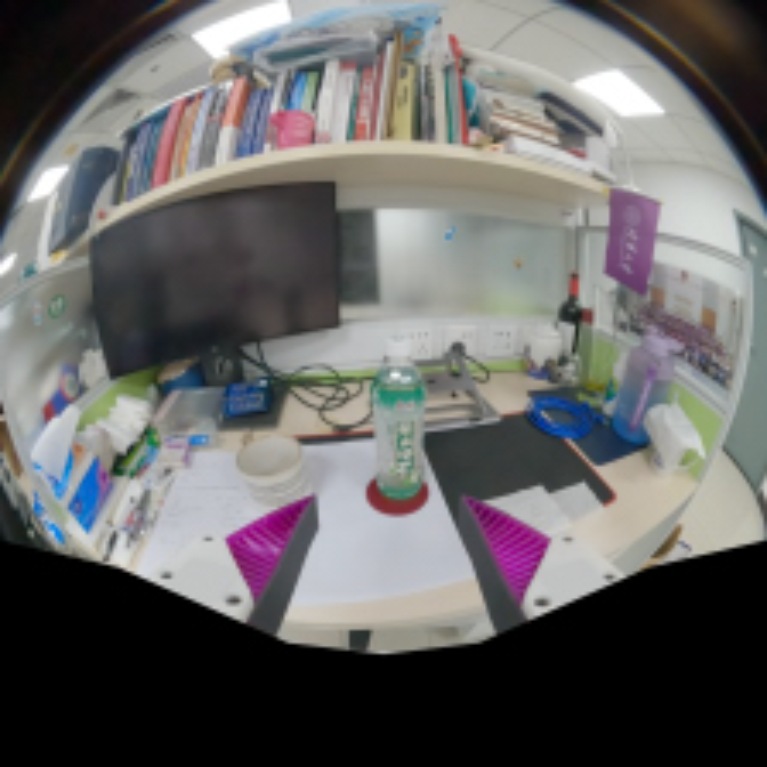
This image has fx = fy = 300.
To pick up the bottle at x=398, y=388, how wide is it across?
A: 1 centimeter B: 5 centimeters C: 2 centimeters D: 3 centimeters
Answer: B
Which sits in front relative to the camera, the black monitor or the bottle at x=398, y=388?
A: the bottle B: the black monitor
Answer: A
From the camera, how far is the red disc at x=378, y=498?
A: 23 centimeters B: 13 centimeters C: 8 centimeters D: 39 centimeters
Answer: D
